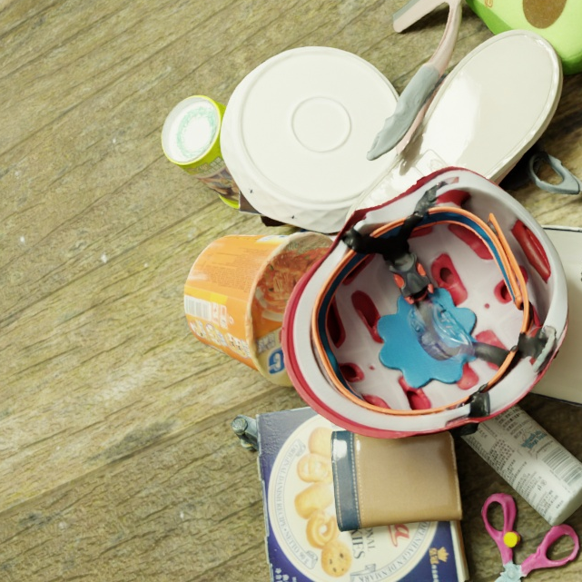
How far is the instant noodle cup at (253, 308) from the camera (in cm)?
83.2
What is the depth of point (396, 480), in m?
0.74
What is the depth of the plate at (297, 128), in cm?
87.1
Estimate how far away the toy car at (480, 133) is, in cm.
85.0
